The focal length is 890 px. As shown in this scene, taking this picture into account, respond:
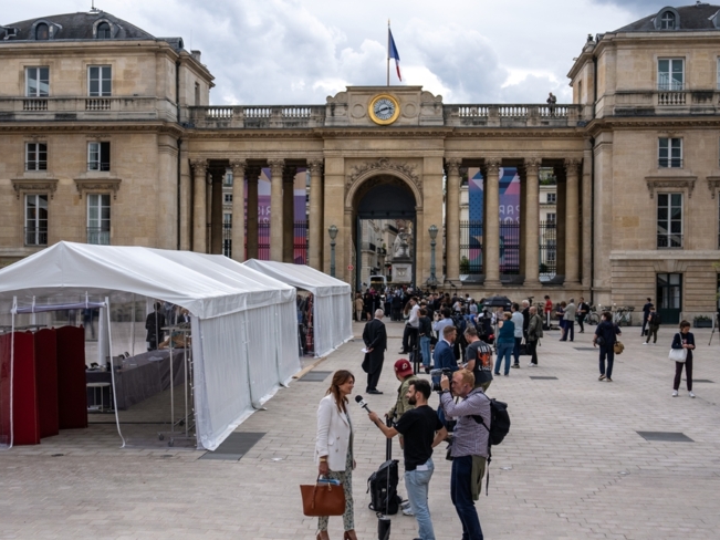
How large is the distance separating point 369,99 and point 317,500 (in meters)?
39.4

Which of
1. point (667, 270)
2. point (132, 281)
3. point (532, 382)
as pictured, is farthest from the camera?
point (667, 270)

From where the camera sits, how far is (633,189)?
42.9 m

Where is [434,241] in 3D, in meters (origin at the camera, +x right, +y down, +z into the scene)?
(3.59, -1.37, 43.20)

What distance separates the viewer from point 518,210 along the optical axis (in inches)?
1881

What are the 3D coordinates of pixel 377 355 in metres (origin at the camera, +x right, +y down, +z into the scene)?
(0.36, 1.76, 18.25)

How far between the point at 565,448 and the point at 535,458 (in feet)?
2.89

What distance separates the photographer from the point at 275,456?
497 inches

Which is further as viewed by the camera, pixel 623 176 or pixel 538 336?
pixel 623 176

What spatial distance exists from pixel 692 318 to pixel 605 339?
23.4 metres

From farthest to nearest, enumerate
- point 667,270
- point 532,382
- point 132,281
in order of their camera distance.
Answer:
point 667,270 > point 532,382 > point 132,281

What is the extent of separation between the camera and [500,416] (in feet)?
27.7

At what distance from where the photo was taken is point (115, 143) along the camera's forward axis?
4453 cm

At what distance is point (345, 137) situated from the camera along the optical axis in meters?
45.8

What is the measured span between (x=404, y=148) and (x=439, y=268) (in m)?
6.48

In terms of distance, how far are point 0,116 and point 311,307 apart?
25.0 meters

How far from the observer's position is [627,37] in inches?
1681

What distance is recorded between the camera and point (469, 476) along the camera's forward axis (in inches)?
322

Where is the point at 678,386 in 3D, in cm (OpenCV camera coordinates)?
(679, 249, 1904)

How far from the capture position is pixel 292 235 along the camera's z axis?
163 ft

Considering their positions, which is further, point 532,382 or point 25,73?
point 25,73

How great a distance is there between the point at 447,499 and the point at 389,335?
81.8ft

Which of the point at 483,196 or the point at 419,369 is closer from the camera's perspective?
the point at 419,369
